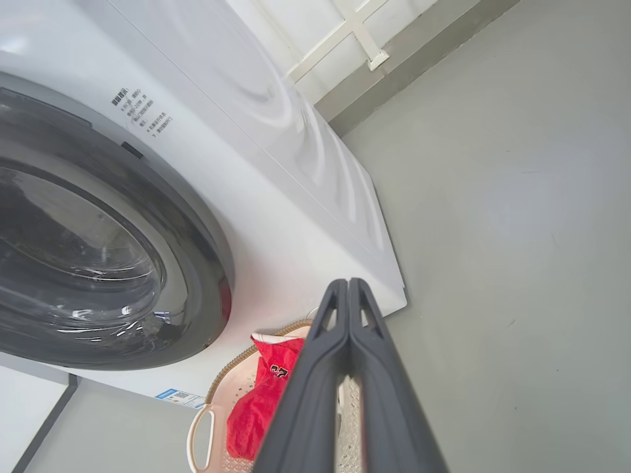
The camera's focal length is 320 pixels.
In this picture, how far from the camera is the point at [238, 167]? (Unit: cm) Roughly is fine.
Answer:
33
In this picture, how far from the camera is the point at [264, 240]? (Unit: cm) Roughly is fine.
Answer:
39
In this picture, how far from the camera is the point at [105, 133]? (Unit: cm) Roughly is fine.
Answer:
29
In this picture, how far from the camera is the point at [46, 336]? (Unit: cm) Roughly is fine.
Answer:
49
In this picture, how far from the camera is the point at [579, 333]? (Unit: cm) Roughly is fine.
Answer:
31
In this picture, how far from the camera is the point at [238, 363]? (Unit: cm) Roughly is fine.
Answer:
54
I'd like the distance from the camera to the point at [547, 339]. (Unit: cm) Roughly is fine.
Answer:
33
